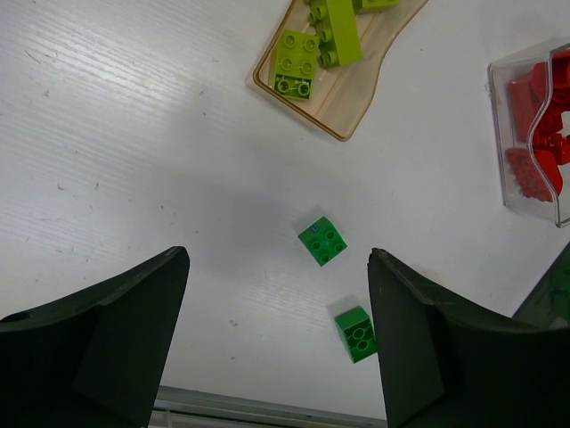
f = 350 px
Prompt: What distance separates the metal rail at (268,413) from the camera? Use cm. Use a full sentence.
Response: The metal rail at (268,413) appears at a camera distance of 38.1cm.

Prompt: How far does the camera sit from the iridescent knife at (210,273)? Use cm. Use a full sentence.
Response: I can't spot any iridescent knife.

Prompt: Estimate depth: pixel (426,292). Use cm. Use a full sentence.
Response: In this image, the depth of pixel (426,292) is roughly 9.4cm.

